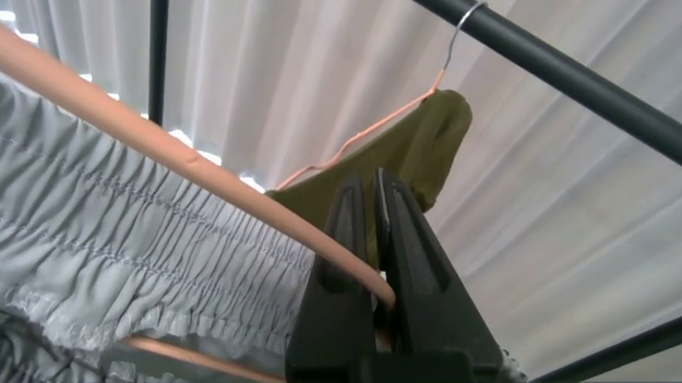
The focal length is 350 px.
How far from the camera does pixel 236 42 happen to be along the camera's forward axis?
116.5cm

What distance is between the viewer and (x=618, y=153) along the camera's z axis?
32.85 inches

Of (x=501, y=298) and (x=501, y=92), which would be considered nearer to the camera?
(x=501, y=92)

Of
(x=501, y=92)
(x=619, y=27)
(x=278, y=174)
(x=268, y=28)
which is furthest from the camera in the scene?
(x=278, y=174)

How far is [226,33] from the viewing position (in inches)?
45.69

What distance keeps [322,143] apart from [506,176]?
1.958 ft

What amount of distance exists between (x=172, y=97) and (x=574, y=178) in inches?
56.34

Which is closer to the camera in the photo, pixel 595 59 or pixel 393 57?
pixel 595 59

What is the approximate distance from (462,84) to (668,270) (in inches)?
29.07

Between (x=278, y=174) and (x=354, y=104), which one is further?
(x=278, y=174)

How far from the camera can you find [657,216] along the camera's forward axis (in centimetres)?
87.1

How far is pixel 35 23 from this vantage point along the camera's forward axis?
1.492 m

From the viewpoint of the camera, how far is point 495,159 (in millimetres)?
973

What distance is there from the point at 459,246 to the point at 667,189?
0.543 m

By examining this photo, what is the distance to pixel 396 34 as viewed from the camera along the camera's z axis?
3.069ft

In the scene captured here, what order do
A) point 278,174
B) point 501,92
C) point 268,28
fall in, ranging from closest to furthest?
1. point 501,92
2. point 268,28
3. point 278,174

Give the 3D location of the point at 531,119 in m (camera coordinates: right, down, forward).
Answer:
(0.481, -0.182, 0.882)

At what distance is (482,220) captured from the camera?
3.558 ft

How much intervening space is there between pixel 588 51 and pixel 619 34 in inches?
2.21

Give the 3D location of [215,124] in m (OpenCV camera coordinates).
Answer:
(-0.507, -0.270, 1.412)

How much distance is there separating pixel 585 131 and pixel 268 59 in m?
0.937

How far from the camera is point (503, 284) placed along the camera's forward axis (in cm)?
116.7

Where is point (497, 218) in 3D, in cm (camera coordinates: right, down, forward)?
(47.1, 8.2, 106.1)
